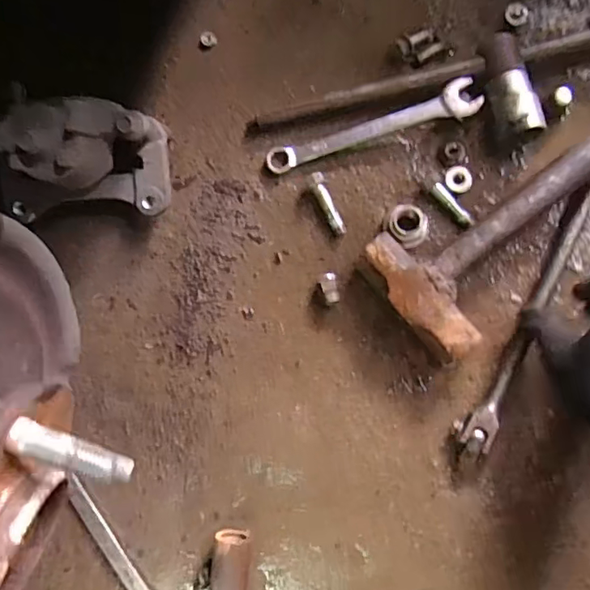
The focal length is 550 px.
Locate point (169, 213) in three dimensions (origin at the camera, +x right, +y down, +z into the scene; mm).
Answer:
(-125, -81, 545)

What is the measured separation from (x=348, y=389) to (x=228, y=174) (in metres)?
0.241

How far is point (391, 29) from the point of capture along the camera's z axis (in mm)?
544

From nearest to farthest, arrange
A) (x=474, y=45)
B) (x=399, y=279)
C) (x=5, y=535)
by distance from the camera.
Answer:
(x=5, y=535)
(x=399, y=279)
(x=474, y=45)

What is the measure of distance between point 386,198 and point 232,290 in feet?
0.566

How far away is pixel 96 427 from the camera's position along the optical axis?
1.730ft

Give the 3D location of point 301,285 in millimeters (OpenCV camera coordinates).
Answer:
(7, -9, 524)

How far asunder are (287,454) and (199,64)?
401 millimetres

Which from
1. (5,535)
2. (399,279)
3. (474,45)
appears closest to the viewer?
(5,535)

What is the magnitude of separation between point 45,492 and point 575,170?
0.457 metres

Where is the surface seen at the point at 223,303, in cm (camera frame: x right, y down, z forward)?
(-7.0, 0.8, 53.0)

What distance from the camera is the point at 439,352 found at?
466 millimetres

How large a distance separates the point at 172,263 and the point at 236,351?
10.8cm

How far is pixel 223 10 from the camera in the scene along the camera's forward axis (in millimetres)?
570

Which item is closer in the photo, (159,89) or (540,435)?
(540,435)

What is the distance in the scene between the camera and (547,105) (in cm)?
50.1

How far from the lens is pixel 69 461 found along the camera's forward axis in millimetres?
187

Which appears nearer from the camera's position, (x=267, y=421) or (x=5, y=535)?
(x=5, y=535)

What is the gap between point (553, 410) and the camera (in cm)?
47.6

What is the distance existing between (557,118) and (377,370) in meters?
0.288

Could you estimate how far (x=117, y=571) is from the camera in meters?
0.510

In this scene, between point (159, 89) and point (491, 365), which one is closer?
point (491, 365)

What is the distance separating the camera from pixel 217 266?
1.752 feet
